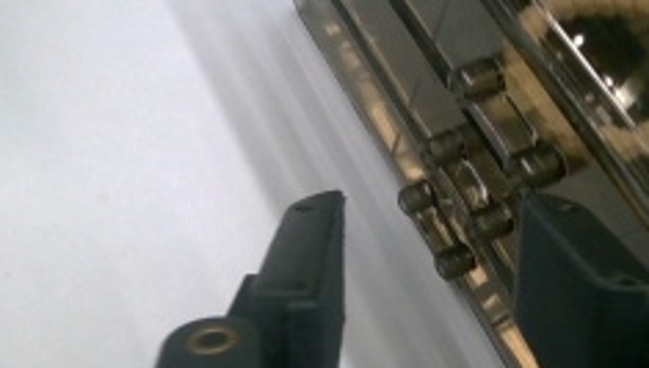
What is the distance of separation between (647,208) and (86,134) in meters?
0.191

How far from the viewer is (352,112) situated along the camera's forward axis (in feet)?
0.780

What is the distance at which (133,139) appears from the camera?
0.744 feet

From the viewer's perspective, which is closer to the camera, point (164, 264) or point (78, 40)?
point (164, 264)

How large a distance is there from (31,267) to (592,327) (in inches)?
7.32

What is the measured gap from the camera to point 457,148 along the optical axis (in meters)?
0.169

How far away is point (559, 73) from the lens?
0.123 meters

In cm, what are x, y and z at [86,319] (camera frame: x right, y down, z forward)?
(-7.5, 4.3, 19.8)

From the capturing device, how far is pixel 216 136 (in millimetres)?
229

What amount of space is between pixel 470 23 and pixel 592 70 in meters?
0.034

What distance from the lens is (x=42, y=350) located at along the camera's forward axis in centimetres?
19.3

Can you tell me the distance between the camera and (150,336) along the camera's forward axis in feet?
0.643

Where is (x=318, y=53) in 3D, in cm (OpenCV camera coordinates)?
(-0.2, -5.3, 24.9)

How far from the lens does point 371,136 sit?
0.764 ft

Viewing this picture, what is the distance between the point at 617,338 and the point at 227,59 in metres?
0.203

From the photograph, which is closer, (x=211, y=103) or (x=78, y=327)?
(x=78, y=327)

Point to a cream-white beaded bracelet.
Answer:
(628, 65)

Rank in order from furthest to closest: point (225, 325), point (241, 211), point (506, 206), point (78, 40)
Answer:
point (78, 40), point (241, 211), point (506, 206), point (225, 325)
